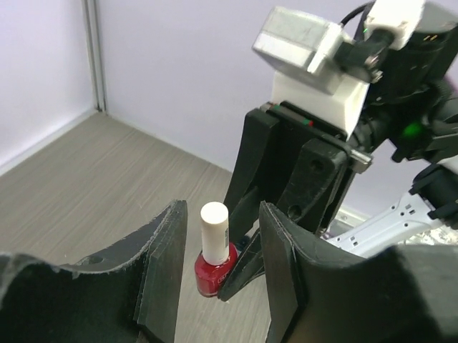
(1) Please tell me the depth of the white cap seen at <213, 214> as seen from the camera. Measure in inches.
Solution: 5.9 in.
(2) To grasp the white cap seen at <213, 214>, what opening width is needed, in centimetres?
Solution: 1.5 cm.
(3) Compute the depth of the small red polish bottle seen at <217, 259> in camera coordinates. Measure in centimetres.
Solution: 17.2 cm.
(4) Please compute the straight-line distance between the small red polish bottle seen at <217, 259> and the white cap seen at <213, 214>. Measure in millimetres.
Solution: 38 mm.
